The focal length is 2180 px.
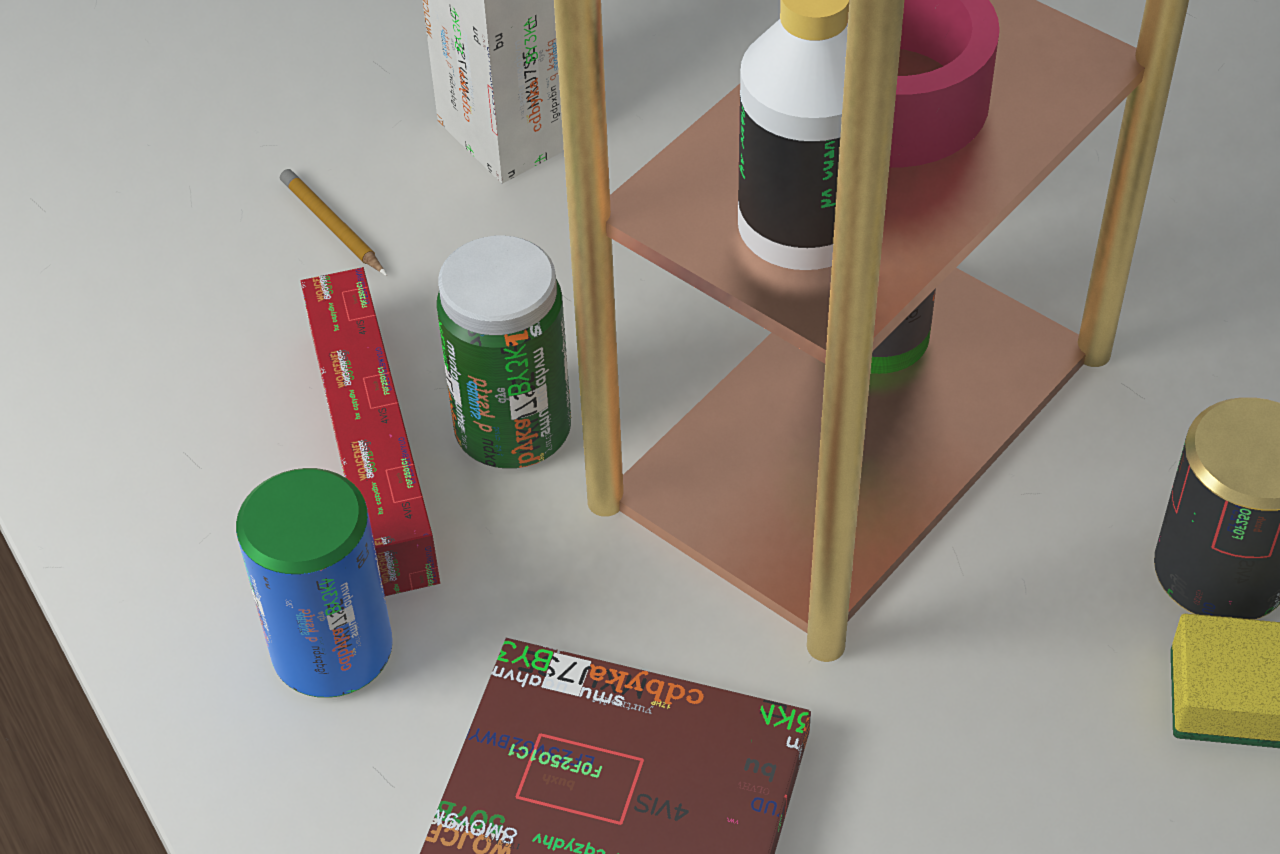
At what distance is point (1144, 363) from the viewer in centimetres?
130.1

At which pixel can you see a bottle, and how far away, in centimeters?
[792,134], 97.1 centimeters

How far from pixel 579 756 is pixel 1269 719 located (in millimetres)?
352

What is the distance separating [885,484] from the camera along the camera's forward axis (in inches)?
48.66

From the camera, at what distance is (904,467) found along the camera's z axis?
124.3 centimetres

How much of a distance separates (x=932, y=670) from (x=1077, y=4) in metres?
0.56

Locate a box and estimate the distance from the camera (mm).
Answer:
(370,426), 1223 mm

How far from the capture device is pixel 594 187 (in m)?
1.04

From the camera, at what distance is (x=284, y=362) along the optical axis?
131.7 cm

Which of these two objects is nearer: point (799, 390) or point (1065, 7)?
point (799, 390)

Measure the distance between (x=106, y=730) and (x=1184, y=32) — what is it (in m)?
0.85

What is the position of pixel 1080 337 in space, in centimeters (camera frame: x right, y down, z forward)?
(26.1, -5.3, 129.2)

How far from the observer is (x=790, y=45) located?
3.137 feet

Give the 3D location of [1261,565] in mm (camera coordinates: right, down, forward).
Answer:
(324, 72, 1137)

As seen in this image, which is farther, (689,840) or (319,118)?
(319,118)

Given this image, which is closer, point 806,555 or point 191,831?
point 191,831

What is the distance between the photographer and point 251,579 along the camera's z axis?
1101 mm

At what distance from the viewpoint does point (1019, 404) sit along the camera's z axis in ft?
4.17

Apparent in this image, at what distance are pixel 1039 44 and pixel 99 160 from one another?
2.090 ft
